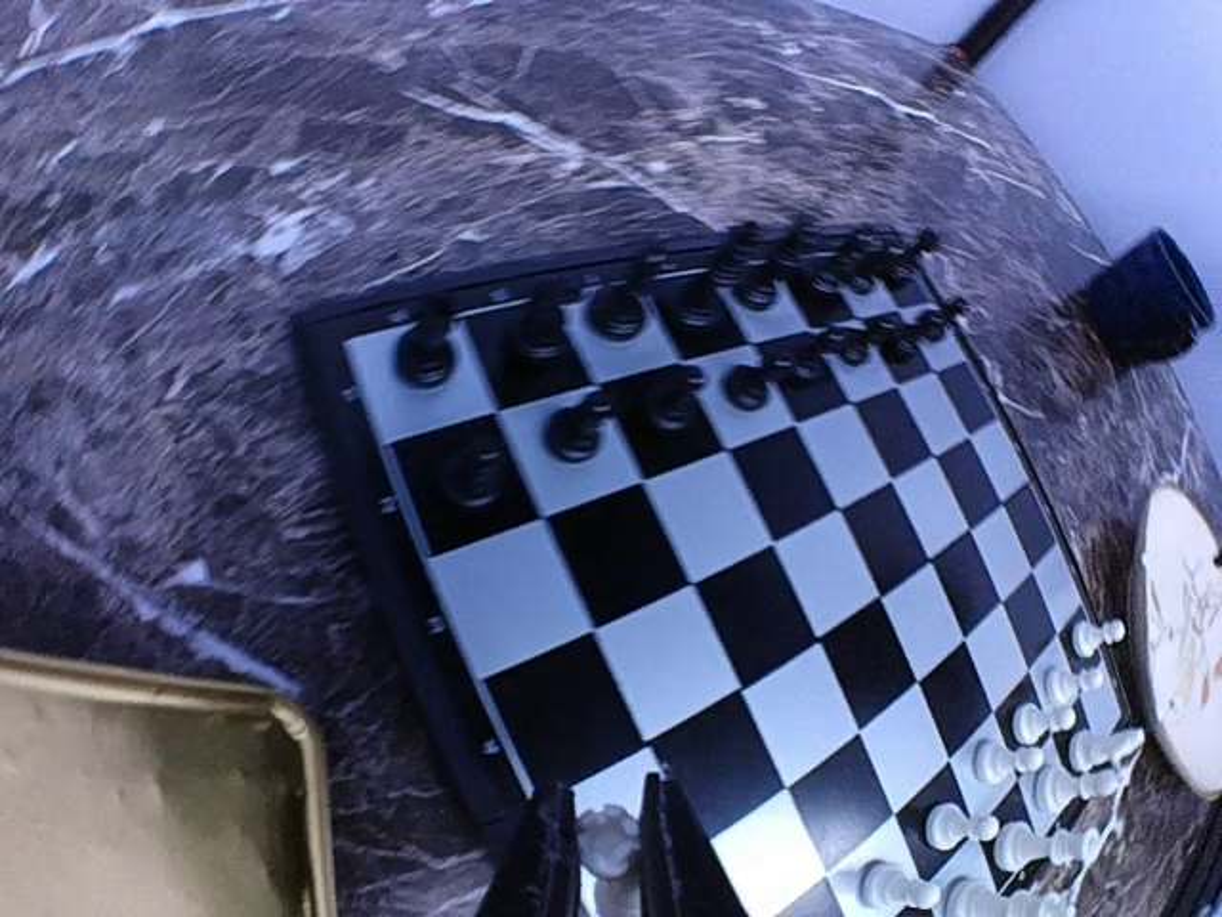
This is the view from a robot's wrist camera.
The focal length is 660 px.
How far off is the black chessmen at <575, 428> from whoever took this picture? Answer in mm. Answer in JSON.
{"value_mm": 173}
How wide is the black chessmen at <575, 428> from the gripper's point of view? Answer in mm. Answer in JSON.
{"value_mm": 14}
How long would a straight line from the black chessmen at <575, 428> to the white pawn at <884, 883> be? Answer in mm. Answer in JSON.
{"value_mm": 161}
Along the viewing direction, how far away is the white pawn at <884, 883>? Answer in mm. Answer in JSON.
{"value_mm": 152}
